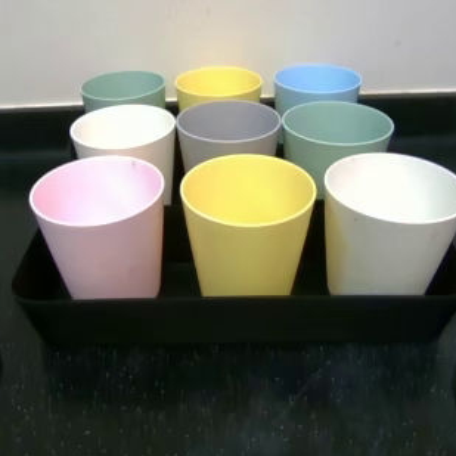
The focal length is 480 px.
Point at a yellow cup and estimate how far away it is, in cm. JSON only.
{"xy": [250, 192], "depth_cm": 30.2}
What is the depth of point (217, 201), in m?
0.30
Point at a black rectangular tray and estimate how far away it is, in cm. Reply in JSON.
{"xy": [312, 316], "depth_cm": 27.2}
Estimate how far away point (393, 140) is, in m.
0.48
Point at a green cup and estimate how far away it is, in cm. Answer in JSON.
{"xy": [139, 86], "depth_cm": 48.9}
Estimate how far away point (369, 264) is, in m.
0.26
